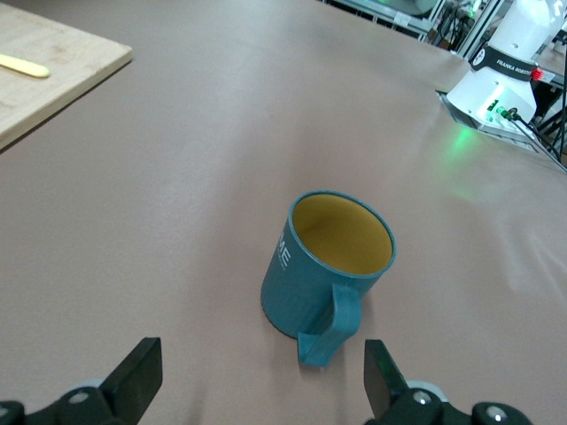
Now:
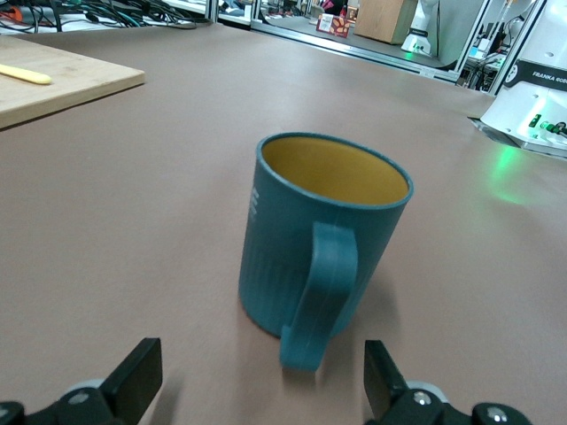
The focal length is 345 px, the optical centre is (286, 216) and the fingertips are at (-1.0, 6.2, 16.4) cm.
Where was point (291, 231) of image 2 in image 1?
[315, 285]
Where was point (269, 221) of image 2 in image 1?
[298, 275]
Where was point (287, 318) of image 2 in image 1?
[303, 328]
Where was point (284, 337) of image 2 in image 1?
[301, 341]
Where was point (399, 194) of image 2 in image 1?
[387, 258]
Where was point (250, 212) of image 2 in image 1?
[280, 260]
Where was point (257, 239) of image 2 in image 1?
[284, 279]
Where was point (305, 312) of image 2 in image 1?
[325, 341]
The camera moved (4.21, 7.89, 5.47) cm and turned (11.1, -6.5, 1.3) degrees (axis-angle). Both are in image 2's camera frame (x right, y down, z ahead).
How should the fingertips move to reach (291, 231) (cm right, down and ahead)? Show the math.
Same point in image 1: (315, 285)
Lens distortion: small
Corrected for the turn = (315, 285) rotated by (-11.1, 6.5, -1.3) degrees = (361, 359)
Shift in y = 359 - 231 = 128 px
Pixels from centre = 359 - 216 = 143 px
Depth = (focal length * move down - pixels from centre * move ahead) / shift = (345 * 7.89 - 143 * 5.47) / 128 = (2722.05 - 782.21) / 128 = 1939.84 / 128 = 15.2 cm
Right of the camera = (x - centre x) * depth / focal length = (291 - 286) * 15.2 / 345 = 0.2 cm
Down from the camera = (y - centre y) * depth / focal length = (231 - 216) * 15.2 / 345 = 0.7 cm
From the fingertips = (right, down, depth) - fingertips = (0.2, 0.7, 15.2) - (-1.0, 6.2, 16.4) = (1.2, -5.5, -1.2) cm
Is that point where the fingertips would close? no
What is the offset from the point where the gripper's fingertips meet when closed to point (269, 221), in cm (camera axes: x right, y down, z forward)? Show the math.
Same point in image 1: (298, 275)
Lens distortion: small
Corrected for the turn = (298, 275) rotated by (-11.1, 6.5, -1.3) degrees = (342, 347)
Shift in y = 347 - 221 = 126 px
Pixels from centre = 347 - 216 = 131 px
Depth = (focal length * move down - pixels from centre * move ahead) / shift = (345 * 7.89 - 131 * 5.47) / 126 = (2722.05 - 716.57) / 126 = 2005.48 / 126 = 15.9 cm
Right of the camera = (x - centre x) * depth / focal length = (269 - 286) * 15.9 / 345 = -0.8 cm
Down from the camera = (y - centre y) * depth / focal length = (221 - 216) * 15.9 / 345 = 0.2 cm
From the fingertips = (right, down, depth) - fingertips = (-0.8, 0.2, 15.9) - (-1.0, 6.2, 16.4) = (0.2, -6.0, -0.5) cm
Is that point where the fingertips would close? no
